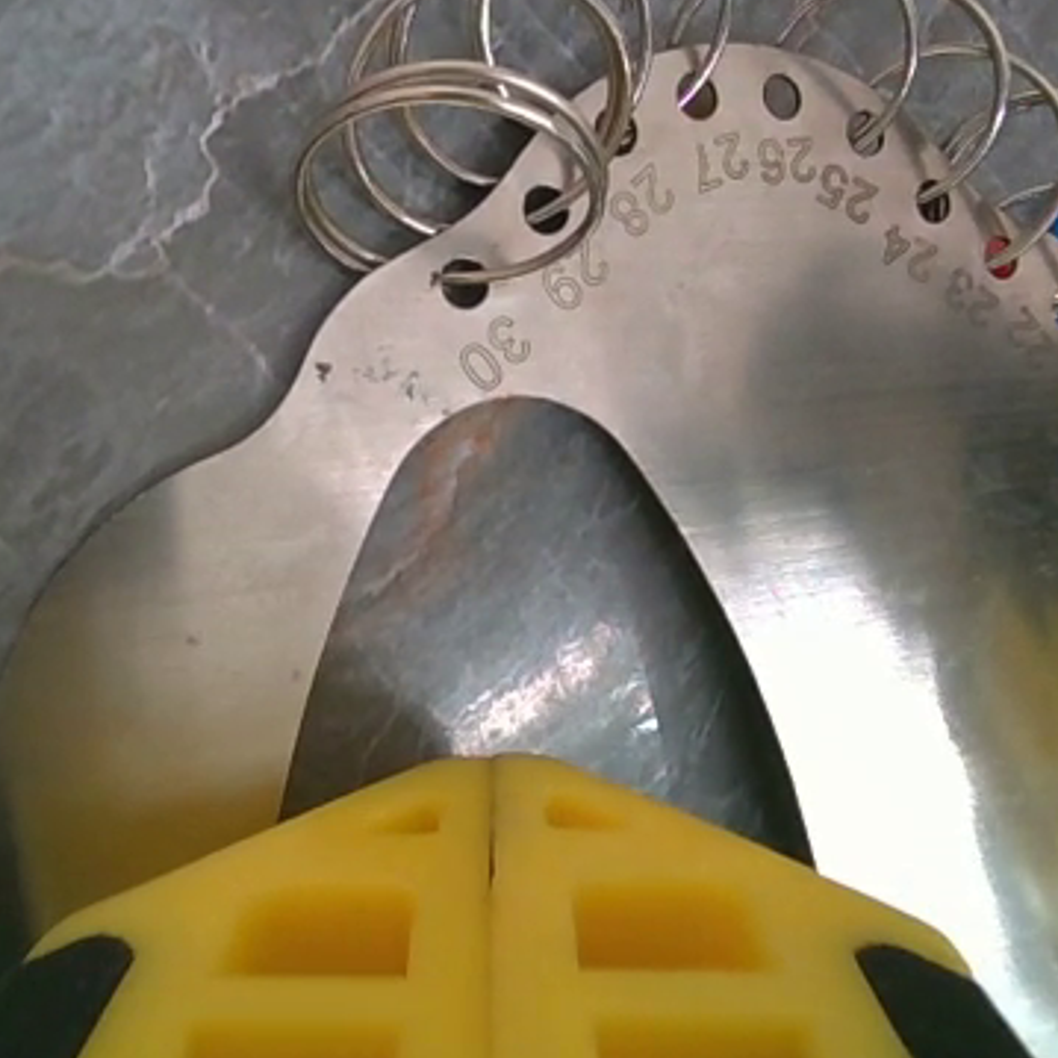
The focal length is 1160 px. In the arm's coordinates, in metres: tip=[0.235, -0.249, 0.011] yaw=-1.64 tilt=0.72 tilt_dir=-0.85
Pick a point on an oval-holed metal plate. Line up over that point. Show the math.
Oval-holed metal plate: at (853, 419)
Where the gripper would land: (468, 803)
Error right in the image ≈ 0.036 m
Error up in the image ≈ 0.032 m
Image right, in the arm's axes = (cos(yaw), sin(yaw)) = (cos(-1.64), sin(-1.64)) = (-0.069, -0.998)
Image up, in the arm's axes = (-sin(yaw), cos(yaw)) = (0.998, -0.069)
Move = error right × image right + error up × image up = 0.036 × (-0.069, -0.998) + 0.032 × (0.998, -0.069) = (0.029, -0.038) m
Target = tip + move = (0.235, -0.249) + (0.029, -0.038) = (0.264, -0.287) m
Length of the move = √(0.029² + (-0.038)²) = 0.048 m
Lined up to begin with (within 0.02 m)? 0.048 ≥ 0.02, so no
